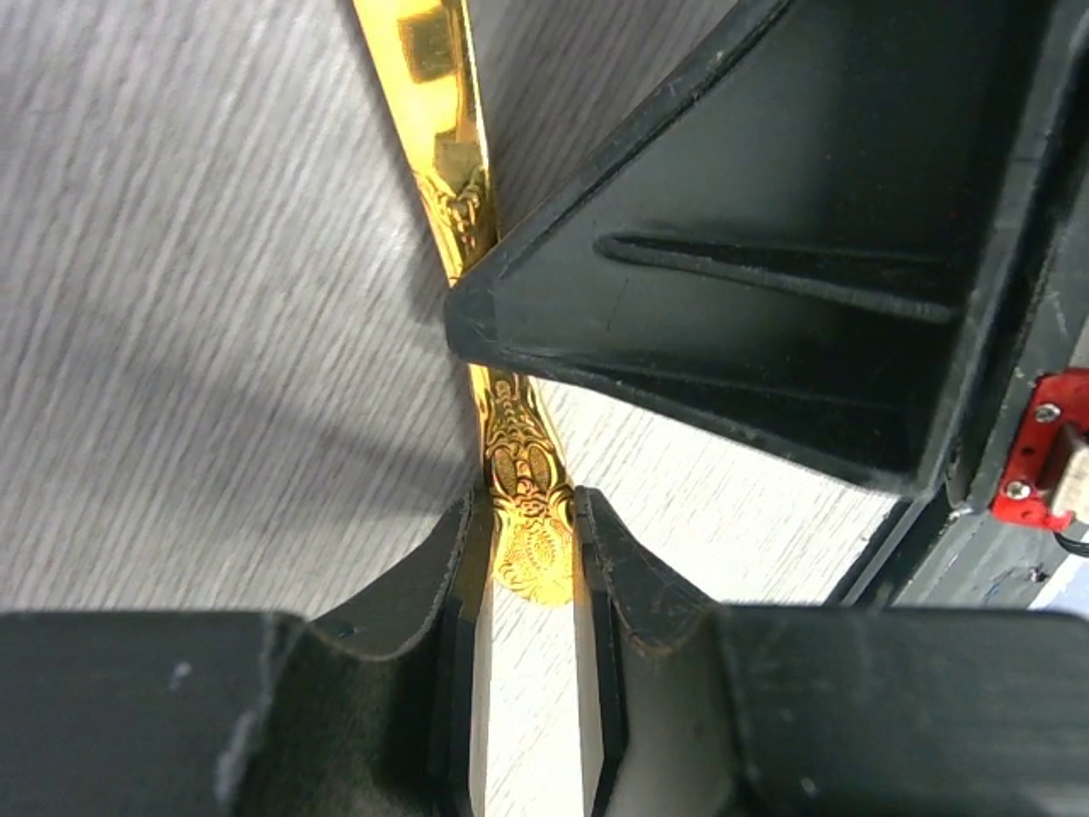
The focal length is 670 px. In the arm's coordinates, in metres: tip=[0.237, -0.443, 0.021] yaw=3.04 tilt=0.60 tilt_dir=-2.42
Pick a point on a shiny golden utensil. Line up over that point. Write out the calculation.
Shiny golden utensil: pixel (417, 38)
Where the gripper would land: (531, 494)
Gap right in the image ≈ -0.018 m
Gap up in the image ≈ 0.089 m
Image right, in the arm's axes = (cos(yaw), sin(yaw)) = (cos(3.04), sin(3.04)) = (-0.995, 0.101)
Image up, in the arm's axes = (-sin(yaw), cos(yaw)) = (-0.101, -0.995)
Move = gap right × image right + gap up × image up = -0.018 × (-0.995, 0.101) + 0.089 × (-0.101, -0.995) = (0.009, -0.090) m
Target = tip + move = (0.237, -0.443) + (0.009, -0.090) = (0.246, -0.533) m
Length of the move = √(0.009² + (-0.090)²) = 0.090 m
Lined up already (within 0.02 m)? 0.090 ≥ 0.02, so no
